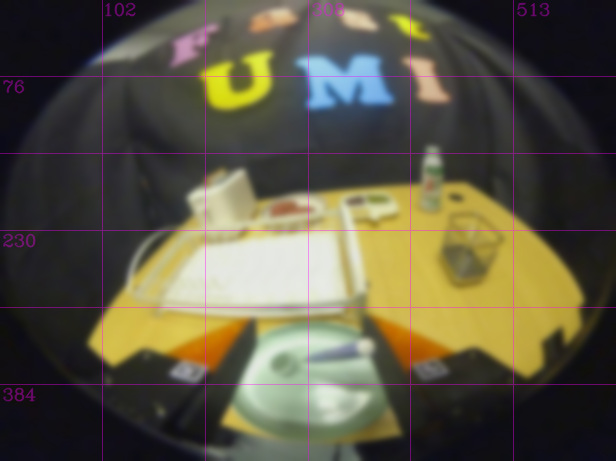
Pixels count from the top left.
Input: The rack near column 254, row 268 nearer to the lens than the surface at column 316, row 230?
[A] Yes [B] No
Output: [A] Yes
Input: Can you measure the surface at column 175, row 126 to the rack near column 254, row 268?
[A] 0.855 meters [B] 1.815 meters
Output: [A] 0.855 meters
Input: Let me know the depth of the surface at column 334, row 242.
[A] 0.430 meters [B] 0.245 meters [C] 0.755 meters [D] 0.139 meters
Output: [A] 0.430 meters
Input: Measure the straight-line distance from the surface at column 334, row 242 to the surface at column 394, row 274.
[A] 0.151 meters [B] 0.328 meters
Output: [A] 0.151 meters
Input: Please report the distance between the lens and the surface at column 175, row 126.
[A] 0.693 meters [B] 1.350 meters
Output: [A] 0.693 meters
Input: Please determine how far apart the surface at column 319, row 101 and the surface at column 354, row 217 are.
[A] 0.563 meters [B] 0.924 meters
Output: [A] 0.563 meters
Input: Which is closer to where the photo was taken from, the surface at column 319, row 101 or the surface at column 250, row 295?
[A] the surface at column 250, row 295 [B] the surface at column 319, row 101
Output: [A] the surface at column 250, row 295
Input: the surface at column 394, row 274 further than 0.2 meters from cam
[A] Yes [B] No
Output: [A] Yes
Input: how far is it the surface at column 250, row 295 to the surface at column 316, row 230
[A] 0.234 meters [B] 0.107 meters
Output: [A] 0.234 meters
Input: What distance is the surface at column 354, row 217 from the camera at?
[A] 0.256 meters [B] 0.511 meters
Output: [B] 0.511 meters
